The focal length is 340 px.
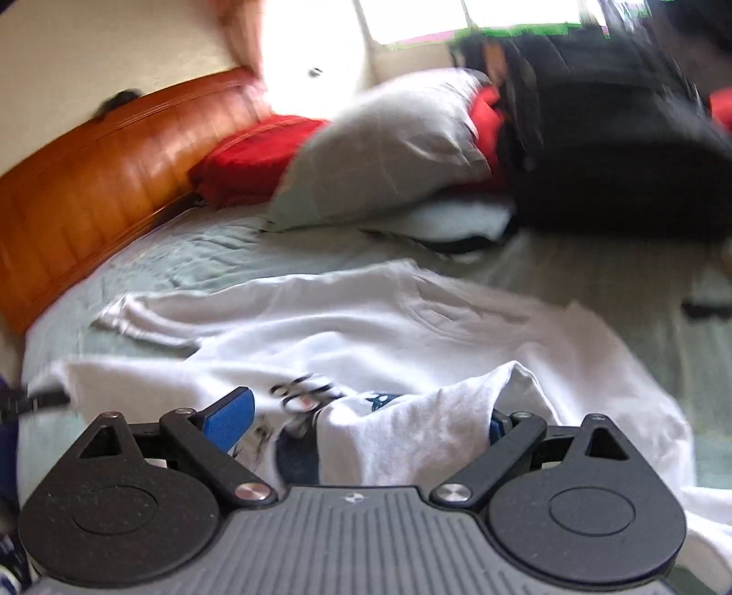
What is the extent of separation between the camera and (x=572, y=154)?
0.25 m

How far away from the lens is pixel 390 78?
2.07 m

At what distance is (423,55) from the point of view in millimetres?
1801

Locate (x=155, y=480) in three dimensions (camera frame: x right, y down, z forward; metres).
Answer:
(-0.041, 0.034, 0.055)

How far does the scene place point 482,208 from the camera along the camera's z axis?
0.46 metres

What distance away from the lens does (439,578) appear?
0.04m

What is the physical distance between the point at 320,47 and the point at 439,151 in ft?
6.44

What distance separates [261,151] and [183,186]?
51.6 cm

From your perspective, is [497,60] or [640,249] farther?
[497,60]

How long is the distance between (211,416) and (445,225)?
16.16 inches

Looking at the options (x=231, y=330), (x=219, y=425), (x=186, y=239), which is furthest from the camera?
(x=186, y=239)

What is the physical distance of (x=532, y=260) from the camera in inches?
13.31

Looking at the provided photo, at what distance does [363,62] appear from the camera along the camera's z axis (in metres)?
2.00

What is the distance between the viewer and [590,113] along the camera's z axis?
0.797ft

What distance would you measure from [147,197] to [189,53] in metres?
0.76

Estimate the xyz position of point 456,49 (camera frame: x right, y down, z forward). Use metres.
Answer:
(0.534, -1.380, 1.321)

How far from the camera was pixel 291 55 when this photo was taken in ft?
5.12

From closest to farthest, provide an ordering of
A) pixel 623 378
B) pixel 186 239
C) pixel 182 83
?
pixel 623 378
pixel 186 239
pixel 182 83

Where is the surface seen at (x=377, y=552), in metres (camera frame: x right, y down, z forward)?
(0.003, 0.035, 0.041)

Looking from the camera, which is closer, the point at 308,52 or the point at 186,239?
the point at 186,239

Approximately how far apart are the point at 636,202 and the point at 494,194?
0.738 feet

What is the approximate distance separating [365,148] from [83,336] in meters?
0.64

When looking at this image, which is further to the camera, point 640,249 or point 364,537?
point 640,249
